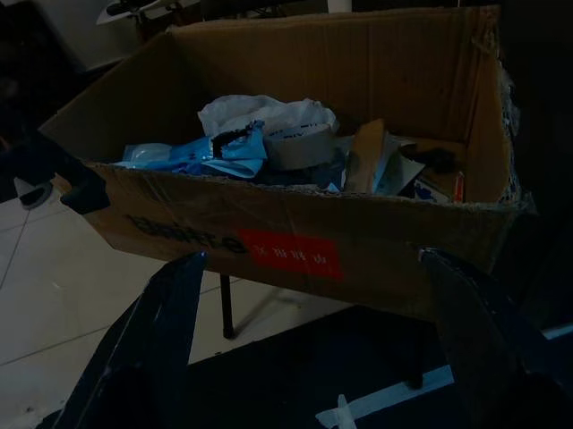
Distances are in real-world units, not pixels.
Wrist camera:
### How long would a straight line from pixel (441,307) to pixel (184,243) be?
37.0 cm

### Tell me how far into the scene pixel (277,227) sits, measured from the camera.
32.7 cm

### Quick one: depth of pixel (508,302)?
7.8 cm

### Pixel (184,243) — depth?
42.7 cm

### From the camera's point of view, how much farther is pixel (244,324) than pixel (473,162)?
44.6 cm

